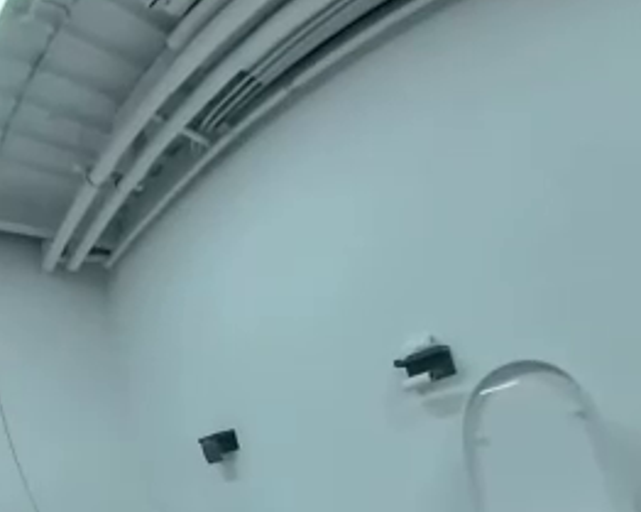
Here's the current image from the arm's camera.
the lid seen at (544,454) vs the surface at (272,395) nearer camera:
the lid seen at (544,454)
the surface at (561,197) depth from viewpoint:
1.00 metres
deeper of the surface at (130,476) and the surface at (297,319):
the surface at (130,476)
